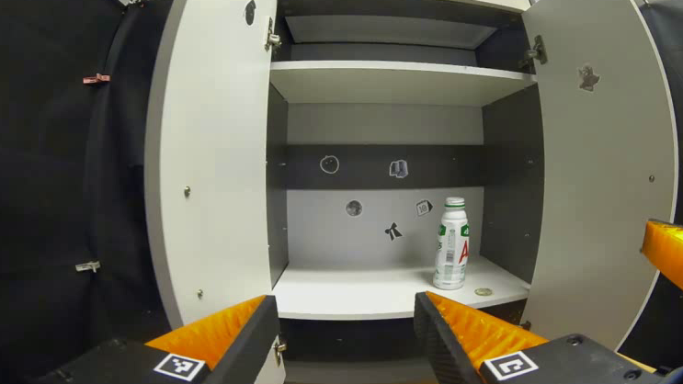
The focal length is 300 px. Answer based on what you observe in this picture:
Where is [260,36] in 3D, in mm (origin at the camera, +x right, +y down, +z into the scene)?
(-119, -250, 355)

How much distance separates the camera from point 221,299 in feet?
0.837

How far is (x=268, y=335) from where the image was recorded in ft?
0.454

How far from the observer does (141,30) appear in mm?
749

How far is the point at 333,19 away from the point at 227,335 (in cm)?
64.0

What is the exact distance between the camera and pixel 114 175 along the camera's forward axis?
769mm

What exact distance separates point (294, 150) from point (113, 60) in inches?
32.11

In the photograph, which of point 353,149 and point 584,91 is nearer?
point 584,91

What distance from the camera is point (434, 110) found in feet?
2.283

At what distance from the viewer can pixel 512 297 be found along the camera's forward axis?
0.459 metres

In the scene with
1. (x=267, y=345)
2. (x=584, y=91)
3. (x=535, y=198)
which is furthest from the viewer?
(x=535, y=198)

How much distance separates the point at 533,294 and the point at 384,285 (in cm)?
30.6

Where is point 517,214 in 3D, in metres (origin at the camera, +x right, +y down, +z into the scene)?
(0.374, 0.065, 0.547)

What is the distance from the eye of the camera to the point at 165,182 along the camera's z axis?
17.1cm

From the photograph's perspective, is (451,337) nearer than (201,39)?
Yes

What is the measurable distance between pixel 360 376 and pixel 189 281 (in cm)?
48.5

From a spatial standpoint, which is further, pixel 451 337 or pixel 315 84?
pixel 315 84

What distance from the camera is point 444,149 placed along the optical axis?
70.6 centimetres

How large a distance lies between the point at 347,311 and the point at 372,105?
1.747 ft

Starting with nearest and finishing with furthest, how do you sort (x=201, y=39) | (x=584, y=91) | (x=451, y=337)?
(x=451, y=337)
(x=201, y=39)
(x=584, y=91)

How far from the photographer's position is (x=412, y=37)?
1.989ft

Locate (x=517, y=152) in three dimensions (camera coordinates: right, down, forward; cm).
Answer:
(37.6, -8.6, 54.0)

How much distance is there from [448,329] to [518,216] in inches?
21.55
